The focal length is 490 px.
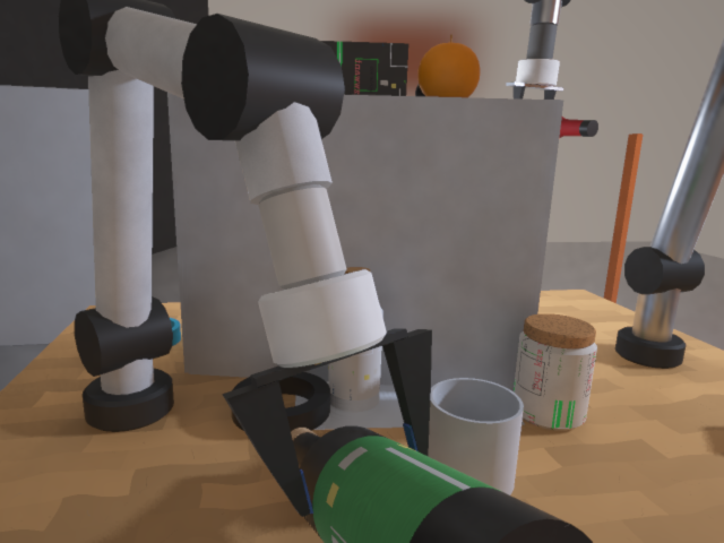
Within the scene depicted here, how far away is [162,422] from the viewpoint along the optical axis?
539mm

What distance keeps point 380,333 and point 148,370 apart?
351mm

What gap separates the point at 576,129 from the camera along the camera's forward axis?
0.900 m

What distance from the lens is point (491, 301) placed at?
60.4 cm

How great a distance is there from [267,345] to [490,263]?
29.9 cm

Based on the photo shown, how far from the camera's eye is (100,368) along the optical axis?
1.627 ft

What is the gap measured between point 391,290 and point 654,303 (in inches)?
15.82

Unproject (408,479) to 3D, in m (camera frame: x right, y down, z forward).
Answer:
(0.023, 0.102, 0.243)

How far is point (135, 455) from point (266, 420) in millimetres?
270

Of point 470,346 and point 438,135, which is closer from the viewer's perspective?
point 438,135

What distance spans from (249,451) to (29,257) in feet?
7.801

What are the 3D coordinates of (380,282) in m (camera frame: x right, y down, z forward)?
(0.023, 0.013, 0.607)

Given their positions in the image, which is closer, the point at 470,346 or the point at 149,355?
the point at 149,355

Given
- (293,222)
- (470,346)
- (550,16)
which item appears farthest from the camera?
(550,16)

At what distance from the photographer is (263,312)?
300 mm

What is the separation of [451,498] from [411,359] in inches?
4.84

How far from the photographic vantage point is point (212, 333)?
2.094 feet

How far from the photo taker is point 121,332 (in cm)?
50.3

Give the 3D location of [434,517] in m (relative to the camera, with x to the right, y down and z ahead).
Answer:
(0.031, 0.103, 0.207)

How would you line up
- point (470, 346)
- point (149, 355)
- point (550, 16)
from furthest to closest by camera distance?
point (550, 16) → point (470, 346) → point (149, 355)

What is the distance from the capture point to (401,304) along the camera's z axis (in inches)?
24.11

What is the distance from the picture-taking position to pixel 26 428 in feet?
1.709
